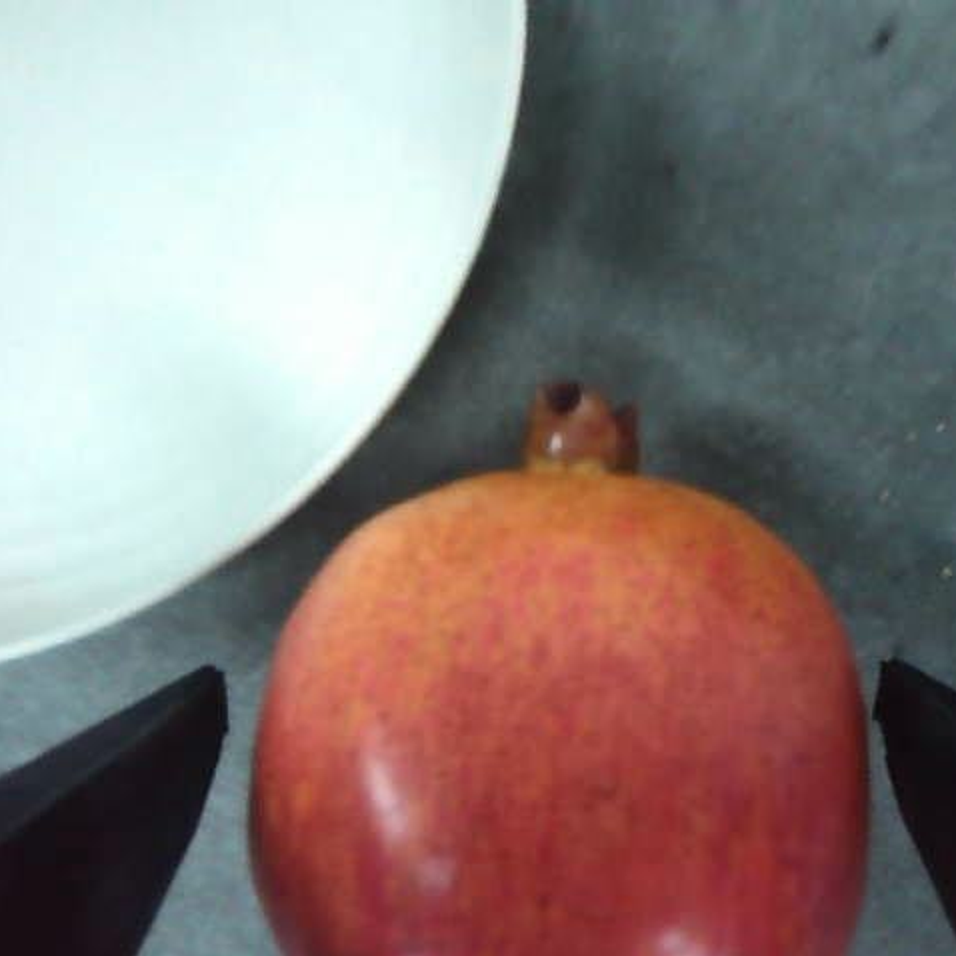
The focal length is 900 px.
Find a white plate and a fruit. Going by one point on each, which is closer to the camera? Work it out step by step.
White plate: pixel (197, 219), depth ≈ 15.8 cm
Fruit: pixel (565, 715), depth ≈ 8.4 cm
Comparison: 8.4 < 15.8
Closer: fruit
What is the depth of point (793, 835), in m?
0.086
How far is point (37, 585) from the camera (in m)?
0.144
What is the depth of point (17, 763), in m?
0.158
